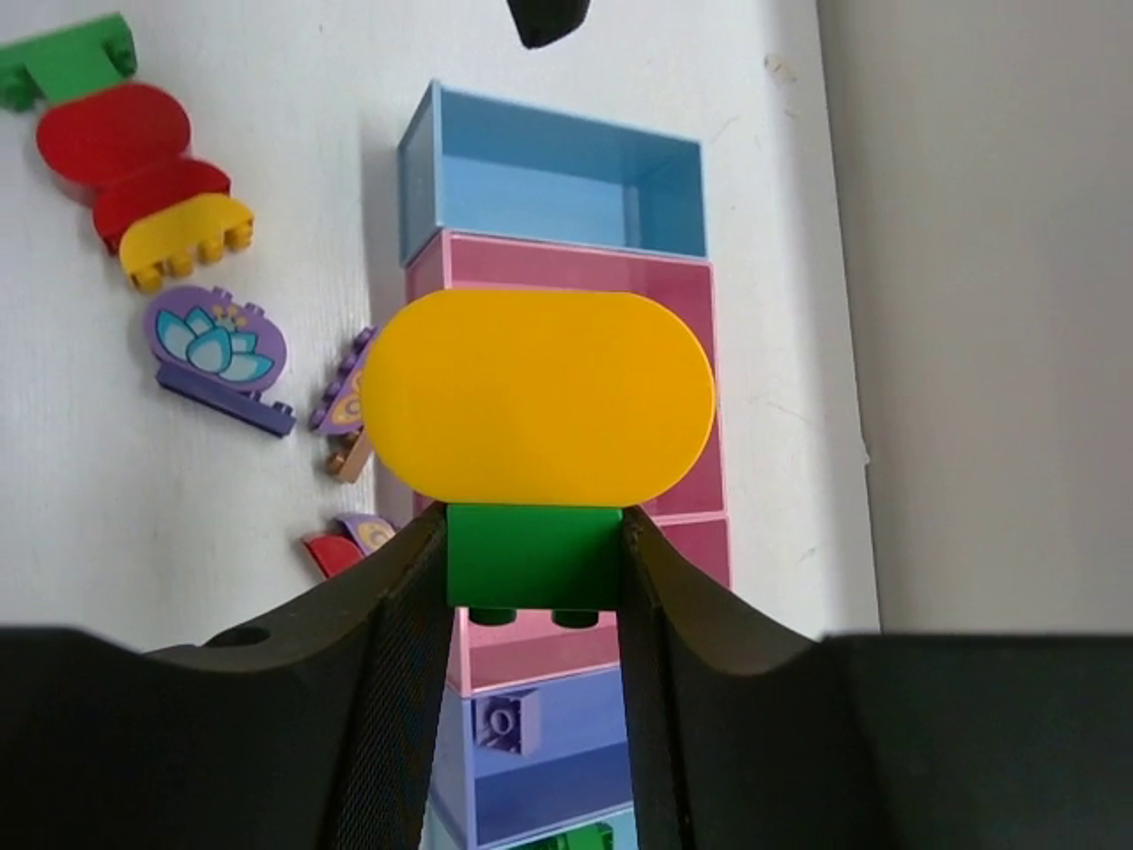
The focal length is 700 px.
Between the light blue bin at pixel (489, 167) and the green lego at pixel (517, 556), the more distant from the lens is the light blue bin.
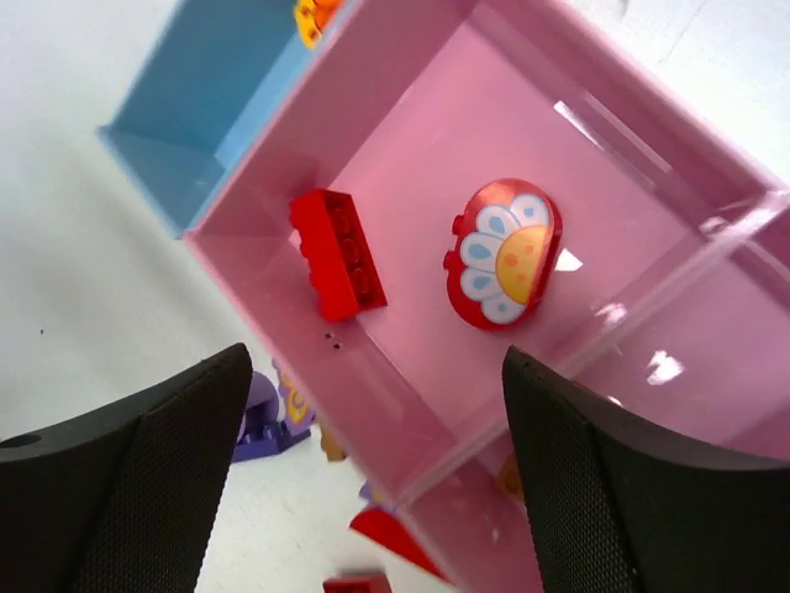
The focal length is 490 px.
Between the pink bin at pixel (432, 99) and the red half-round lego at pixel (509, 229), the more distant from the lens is the pink bin.
